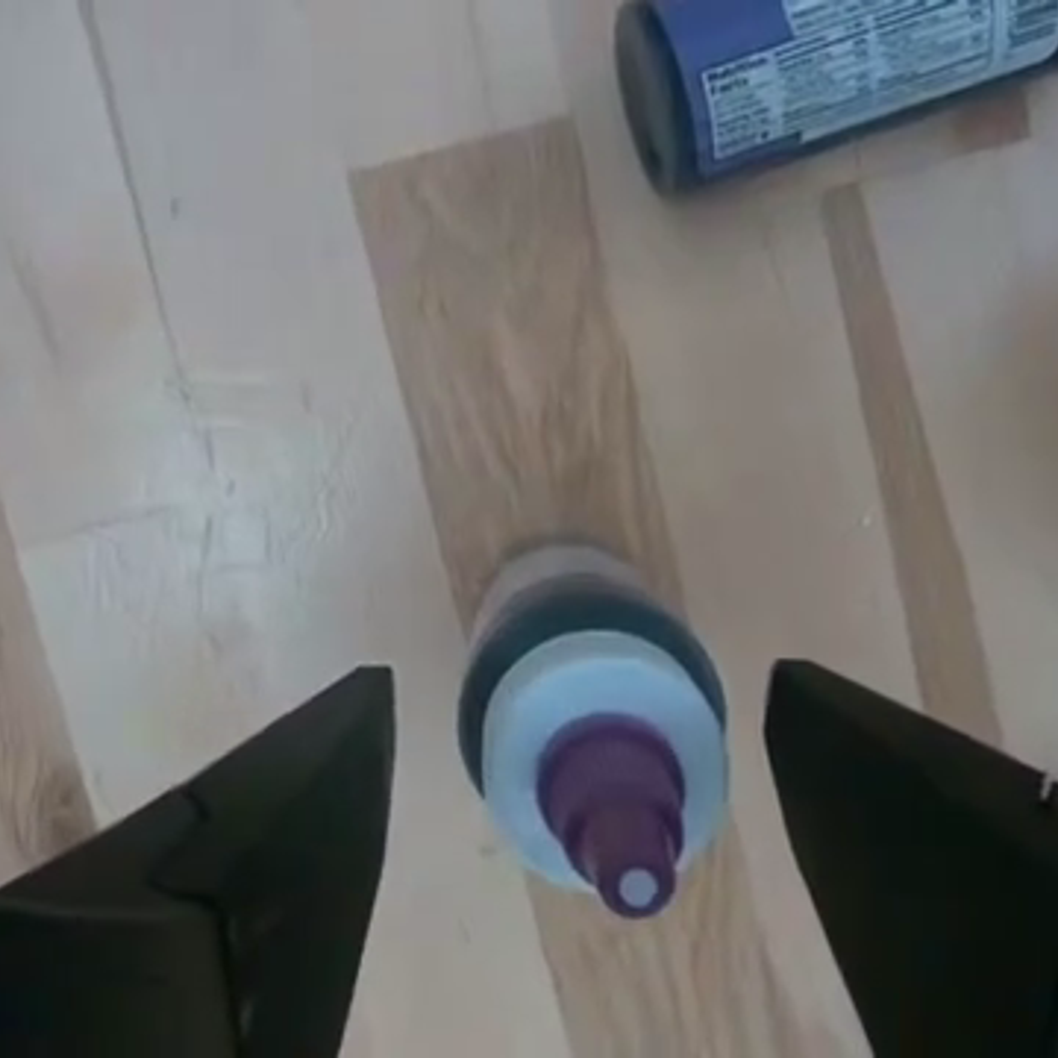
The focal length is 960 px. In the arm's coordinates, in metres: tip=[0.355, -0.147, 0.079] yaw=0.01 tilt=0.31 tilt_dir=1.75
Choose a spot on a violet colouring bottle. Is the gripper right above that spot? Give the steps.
Violet colouring bottle: pixel (586, 721)
Going straight down, the gripper lands at: (593, 704)
Error right in the image ≈ -0.001 m
Error up in the image ≈ 0.000 m
Image right, in the arm's axes = (cos(yaw), sin(yaw)) = (cos(0.01), sin(0.01)) = (1.000, 0.010)
Image up, in the arm's axes = (-sin(yaw), cos(yaw)) = (-0.010, 1.000)
Move = error right * image right + error up * image up = -0.001 * (1.000, 0.010) + 0.000 * (-0.010, 1.000) = (-0.001, 0.000) m
Goal = tip + move = (0.355, -0.147) + (-0.001, 0.000) = (0.354, -0.147) m
Length of the move = sqrt((-0.001)^2 + 0.000^2) = 0.001 m
Lined up (within 0.02 m)? 0.001 < 0.02, so yes
